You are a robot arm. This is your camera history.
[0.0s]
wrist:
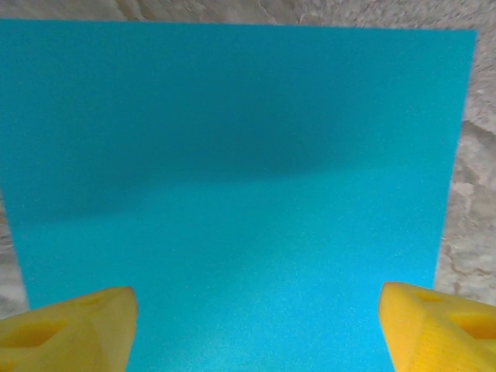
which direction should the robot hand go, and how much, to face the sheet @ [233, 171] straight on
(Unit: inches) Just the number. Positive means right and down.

(-0.4, -0.9)

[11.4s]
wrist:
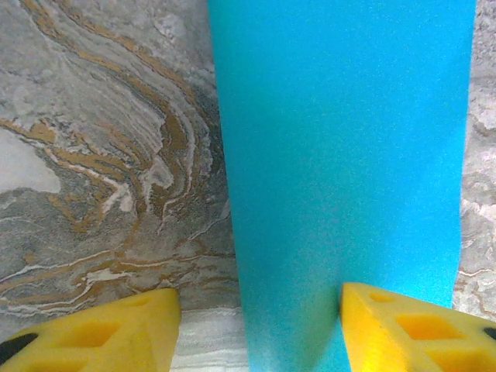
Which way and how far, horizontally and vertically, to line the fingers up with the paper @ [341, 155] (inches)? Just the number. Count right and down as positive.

(+1.0, -1.5)

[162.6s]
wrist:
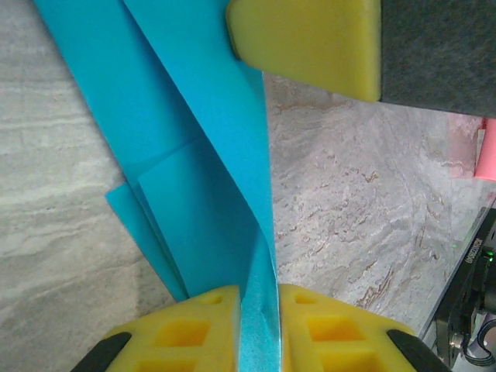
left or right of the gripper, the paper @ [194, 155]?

left

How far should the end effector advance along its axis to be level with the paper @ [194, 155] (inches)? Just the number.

0.2

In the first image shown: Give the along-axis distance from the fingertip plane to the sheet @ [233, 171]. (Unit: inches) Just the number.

1.9

